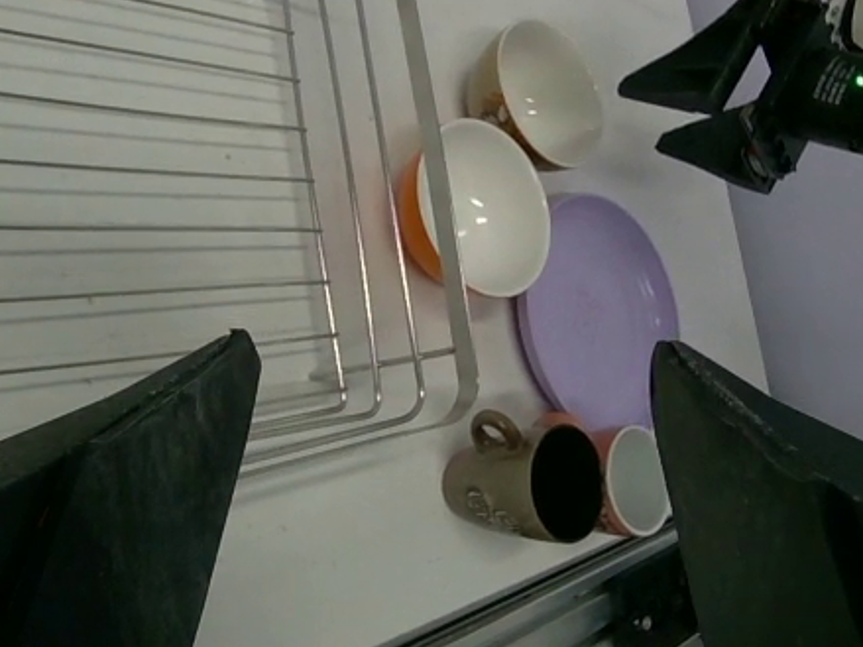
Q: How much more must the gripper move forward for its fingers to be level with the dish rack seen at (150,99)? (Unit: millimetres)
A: 240
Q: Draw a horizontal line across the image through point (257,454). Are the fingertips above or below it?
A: above
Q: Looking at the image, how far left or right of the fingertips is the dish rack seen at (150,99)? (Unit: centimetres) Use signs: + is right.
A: -17.2
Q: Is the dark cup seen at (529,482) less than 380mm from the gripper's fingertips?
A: yes
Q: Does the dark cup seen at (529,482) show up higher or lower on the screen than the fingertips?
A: lower
